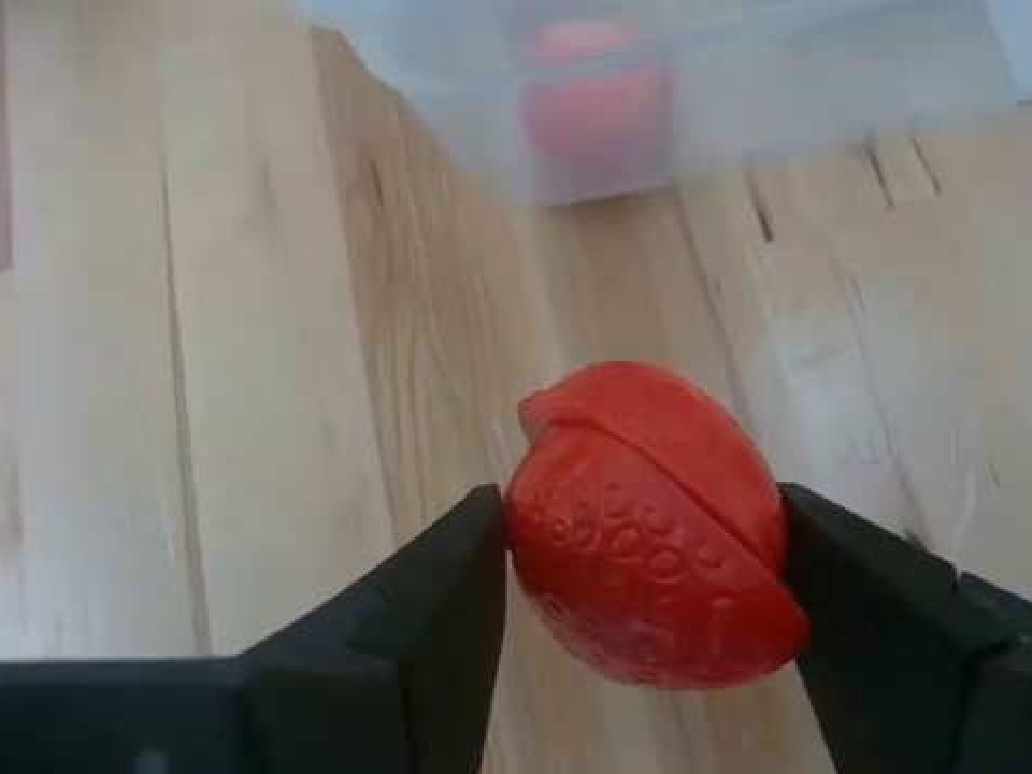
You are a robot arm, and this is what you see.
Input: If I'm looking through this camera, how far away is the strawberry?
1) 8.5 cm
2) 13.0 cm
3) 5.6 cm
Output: 1
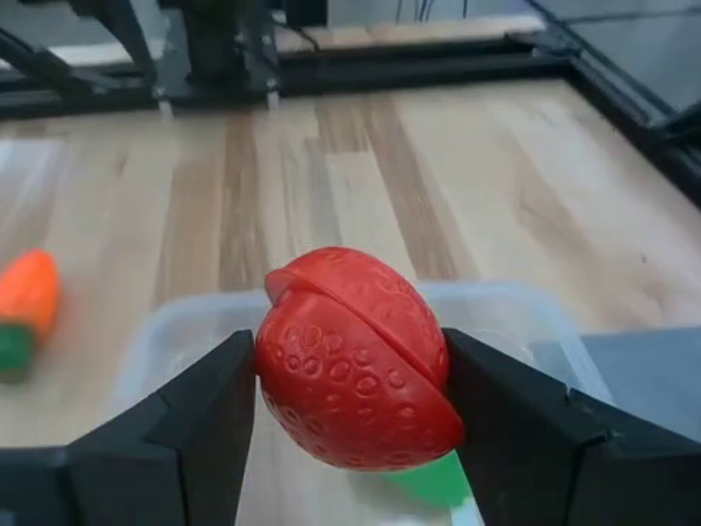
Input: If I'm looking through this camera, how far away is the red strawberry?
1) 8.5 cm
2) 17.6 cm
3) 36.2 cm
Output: 1
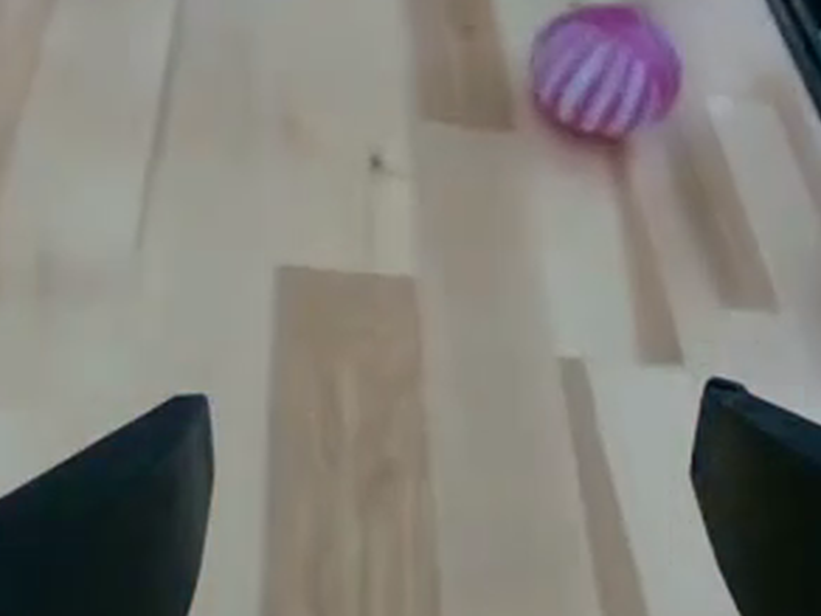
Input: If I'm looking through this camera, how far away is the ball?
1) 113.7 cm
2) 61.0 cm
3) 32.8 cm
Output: 3
